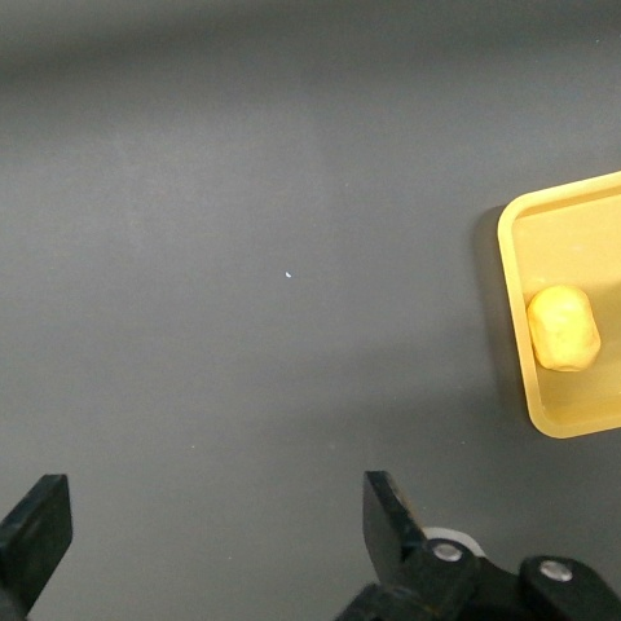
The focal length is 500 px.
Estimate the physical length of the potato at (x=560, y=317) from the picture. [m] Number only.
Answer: 0.086
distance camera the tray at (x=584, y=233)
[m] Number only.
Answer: 0.527
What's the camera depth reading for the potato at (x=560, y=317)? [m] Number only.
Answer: 0.486
